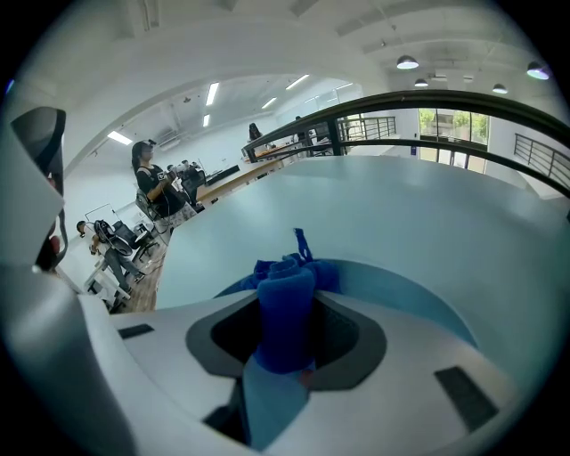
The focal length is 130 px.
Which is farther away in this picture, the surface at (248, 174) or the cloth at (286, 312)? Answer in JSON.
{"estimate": "surface at (248, 174)"}

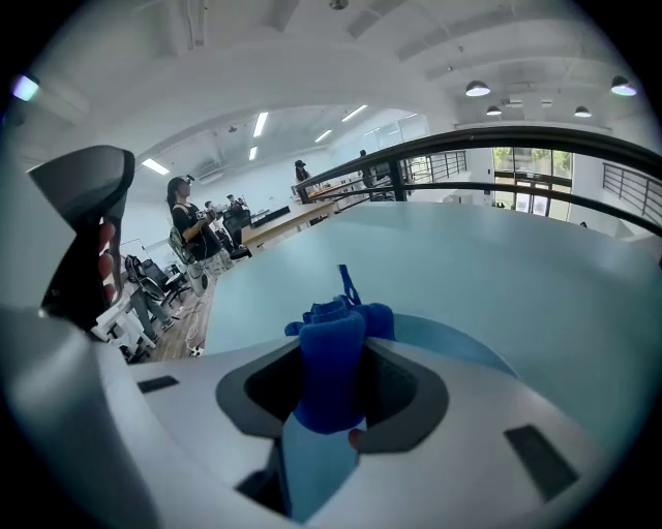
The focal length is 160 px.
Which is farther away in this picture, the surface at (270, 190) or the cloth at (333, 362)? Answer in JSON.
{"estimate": "surface at (270, 190)"}

